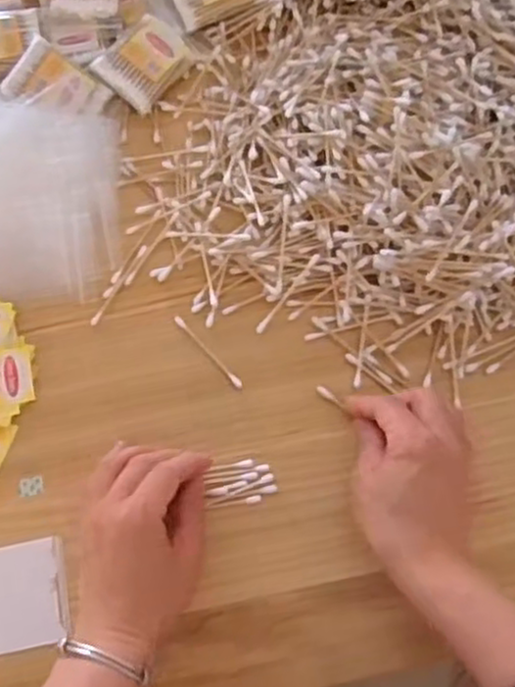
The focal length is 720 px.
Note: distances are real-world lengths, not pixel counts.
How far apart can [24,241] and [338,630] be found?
1.091 ft

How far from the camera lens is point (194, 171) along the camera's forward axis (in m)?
0.550

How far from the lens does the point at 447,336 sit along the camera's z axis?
519mm

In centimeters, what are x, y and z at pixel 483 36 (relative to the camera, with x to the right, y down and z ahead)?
(16.8, -23.3, 56.2)

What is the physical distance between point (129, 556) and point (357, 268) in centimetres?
25.3

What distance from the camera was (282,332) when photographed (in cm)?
51.6

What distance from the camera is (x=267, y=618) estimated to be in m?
0.450

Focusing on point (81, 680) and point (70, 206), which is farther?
point (70, 206)

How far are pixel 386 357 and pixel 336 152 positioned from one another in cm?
15.2

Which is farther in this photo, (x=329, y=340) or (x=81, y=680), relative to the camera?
(x=329, y=340)

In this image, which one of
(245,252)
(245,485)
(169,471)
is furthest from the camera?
(245,252)

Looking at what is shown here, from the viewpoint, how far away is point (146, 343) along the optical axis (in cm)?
51.1

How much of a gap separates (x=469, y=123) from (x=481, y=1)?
104 millimetres

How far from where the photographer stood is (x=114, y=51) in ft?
1.837

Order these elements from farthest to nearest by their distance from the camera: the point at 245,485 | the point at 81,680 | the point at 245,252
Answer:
the point at 245,252 > the point at 245,485 > the point at 81,680

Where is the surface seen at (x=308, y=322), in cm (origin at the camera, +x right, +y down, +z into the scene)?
(3.4, -1.5, 51.9)

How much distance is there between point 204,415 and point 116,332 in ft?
0.287

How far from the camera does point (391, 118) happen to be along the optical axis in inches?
21.05

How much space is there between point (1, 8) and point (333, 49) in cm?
28.0

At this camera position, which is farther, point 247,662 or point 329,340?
point 329,340

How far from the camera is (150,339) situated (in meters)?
0.511

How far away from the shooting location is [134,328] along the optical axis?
512mm

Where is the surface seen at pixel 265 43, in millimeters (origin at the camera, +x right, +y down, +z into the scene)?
(5, -249, 598)
